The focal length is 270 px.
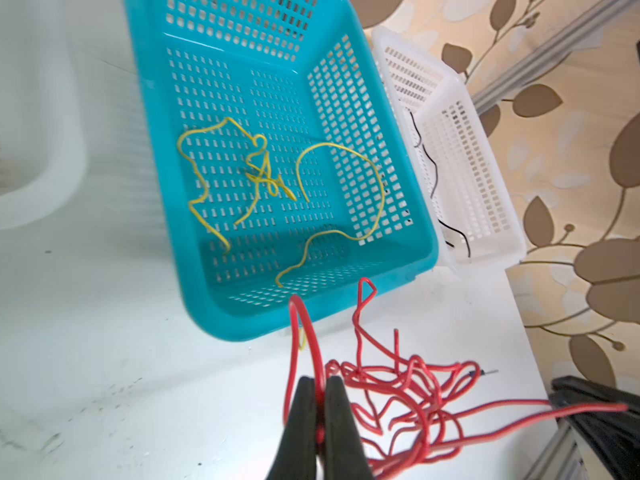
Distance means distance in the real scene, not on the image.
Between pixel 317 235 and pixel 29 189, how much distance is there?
0.24 m

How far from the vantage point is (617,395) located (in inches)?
5.52

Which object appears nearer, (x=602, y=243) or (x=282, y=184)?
(x=282, y=184)

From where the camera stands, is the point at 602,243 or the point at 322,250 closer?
the point at 322,250

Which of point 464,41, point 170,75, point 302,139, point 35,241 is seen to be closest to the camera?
point 35,241

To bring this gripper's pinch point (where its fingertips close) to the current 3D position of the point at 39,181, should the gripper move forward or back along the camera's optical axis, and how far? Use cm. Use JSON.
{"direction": "forward", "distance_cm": 3.1}

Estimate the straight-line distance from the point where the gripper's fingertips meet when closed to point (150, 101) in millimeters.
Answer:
176

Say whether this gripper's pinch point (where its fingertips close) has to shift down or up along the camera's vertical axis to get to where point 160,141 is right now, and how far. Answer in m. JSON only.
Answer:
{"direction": "up", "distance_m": 0.105}

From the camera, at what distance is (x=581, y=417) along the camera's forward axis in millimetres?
148

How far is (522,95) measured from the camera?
652mm

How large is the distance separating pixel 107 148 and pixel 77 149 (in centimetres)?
12.5

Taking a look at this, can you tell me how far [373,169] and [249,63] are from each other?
0.21 meters

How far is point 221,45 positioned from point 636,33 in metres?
0.75

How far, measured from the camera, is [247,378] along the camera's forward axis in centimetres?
24.7

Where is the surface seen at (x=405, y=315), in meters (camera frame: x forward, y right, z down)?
(0.390, 0.124, 0.102)

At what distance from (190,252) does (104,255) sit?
0.386 feet

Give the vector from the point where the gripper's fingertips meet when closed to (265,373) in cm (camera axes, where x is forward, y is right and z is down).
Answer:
(16.3, -5.2, 6.9)

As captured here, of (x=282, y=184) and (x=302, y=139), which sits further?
(x=302, y=139)

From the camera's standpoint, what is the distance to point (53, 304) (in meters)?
0.19

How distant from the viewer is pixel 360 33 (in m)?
0.34

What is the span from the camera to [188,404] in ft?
0.71

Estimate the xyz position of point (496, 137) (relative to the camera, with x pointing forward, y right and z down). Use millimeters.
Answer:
(699, 462, -251)

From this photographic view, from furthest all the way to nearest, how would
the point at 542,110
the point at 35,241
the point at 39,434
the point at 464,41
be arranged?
the point at 542,110
the point at 464,41
the point at 35,241
the point at 39,434

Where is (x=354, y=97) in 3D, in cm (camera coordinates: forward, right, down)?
(35.0, 4.5, -17.4)

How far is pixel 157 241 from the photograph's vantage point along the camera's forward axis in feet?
0.78

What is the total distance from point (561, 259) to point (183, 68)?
2.567ft

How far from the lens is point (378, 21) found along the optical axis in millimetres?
467
